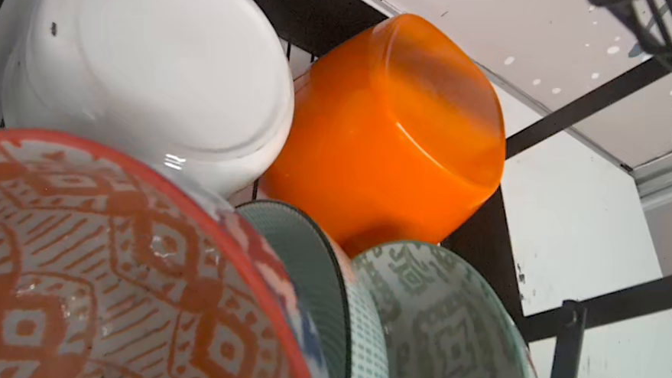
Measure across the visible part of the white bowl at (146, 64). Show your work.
Actual size ≈ 9.8 cm
Opposite edges: (31, 18), (293, 102)
Size in pixels = √((293 − 31)² + (102 − 18)²) = 275 px
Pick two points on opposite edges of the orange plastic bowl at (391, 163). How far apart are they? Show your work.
Actual size ≈ 10.1 cm
Opposite edges: (305, 76), (476, 209)
Size in pixels = √((476 − 305)² + (209 − 76)²) = 217 px
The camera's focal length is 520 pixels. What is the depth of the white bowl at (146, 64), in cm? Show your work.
Distance from the camera = focal length × actual size ÷ size in pixels = 520 × 9.8 ÷ 275 = 18.5 cm
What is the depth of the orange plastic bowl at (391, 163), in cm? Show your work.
Distance from the camera = focal length × actual size ÷ size in pixels = 520 × 10.1 ÷ 217 = 24.2 cm
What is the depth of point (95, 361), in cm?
14.2
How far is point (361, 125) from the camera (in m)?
0.223
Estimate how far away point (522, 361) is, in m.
0.165
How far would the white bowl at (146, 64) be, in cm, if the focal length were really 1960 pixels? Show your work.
Distance from the camera = focal length × actual size ÷ size in pixels = 1960 × 9.8 ÷ 275 = 69.8 cm
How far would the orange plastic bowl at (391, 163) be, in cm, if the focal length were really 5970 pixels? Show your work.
Distance from the camera = focal length × actual size ÷ size in pixels = 5970 × 10.1 ÷ 217 = 277.9 cm
